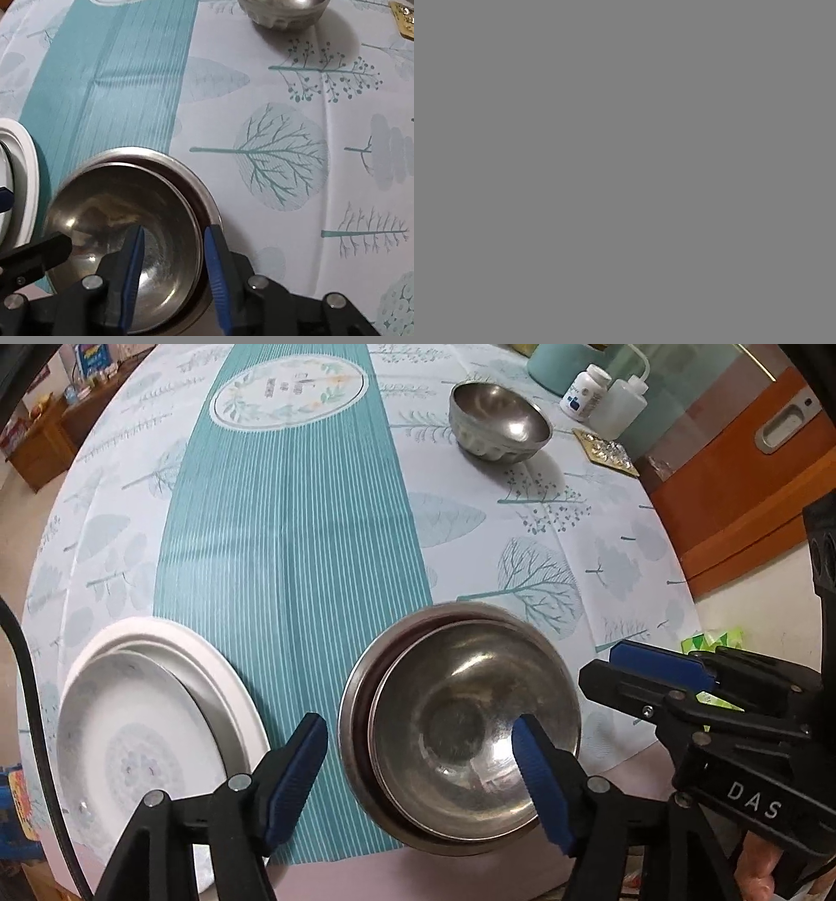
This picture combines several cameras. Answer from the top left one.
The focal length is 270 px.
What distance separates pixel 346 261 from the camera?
0.194m

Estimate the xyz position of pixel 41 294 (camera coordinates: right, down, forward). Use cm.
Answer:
(-17.6, 14.2, 22.2)

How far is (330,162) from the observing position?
0.218m

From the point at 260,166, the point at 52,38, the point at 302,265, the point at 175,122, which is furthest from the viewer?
the point at 52,38

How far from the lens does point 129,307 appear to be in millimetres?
76

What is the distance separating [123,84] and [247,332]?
0.272m

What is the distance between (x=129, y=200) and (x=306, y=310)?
143 millimetres

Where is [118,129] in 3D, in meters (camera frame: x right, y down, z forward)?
(-0.090, -0.040, 0.259)

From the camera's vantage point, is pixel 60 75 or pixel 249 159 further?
pixel 60 75

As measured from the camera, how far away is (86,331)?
0.055m

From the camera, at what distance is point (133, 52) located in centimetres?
28.5

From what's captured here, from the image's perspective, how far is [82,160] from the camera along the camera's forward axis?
25.6cm

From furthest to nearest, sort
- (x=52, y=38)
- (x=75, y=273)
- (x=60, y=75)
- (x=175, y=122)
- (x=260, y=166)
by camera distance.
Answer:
1. (x=52, y=38)
2. (x=60, y=75)
3. (x=175, y=122)
4. (x=260, y=166)
5. (x=75, y=273)

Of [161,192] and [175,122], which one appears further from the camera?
[175,122]

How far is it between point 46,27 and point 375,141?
0.496 m

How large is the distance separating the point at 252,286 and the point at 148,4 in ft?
1.188

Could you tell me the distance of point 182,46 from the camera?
27.5cm

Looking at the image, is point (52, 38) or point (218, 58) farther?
point (52, 38)

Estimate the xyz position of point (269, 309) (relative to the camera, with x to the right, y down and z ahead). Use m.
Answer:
(0.019, 0.041, 0.069)

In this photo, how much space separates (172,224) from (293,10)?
0.711ft

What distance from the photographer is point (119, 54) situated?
0.288 metres

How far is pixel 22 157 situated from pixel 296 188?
299 mm

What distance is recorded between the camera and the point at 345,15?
0.847 feet
